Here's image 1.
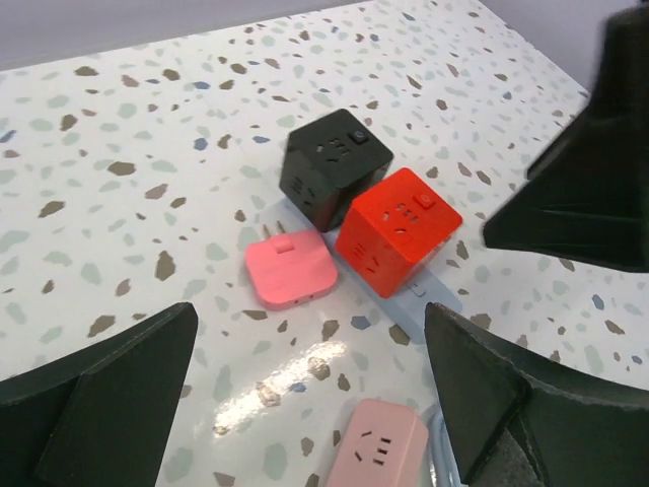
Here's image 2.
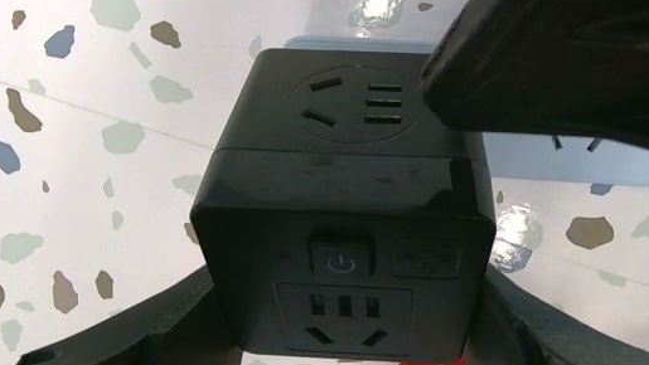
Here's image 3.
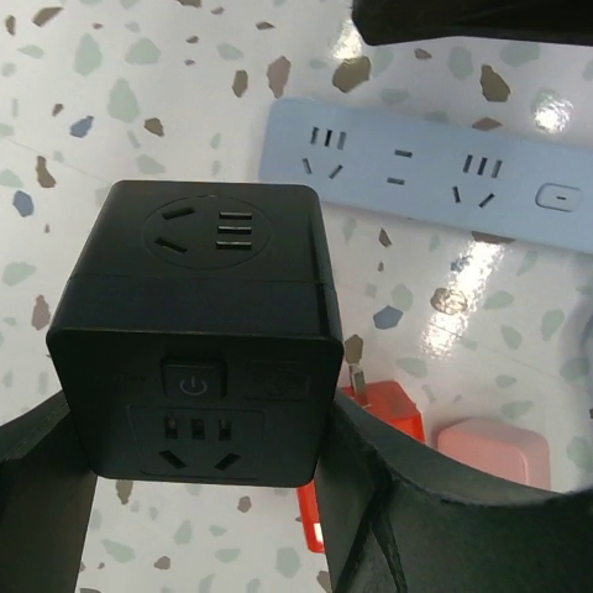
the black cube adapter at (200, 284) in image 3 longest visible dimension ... 7.9cm.
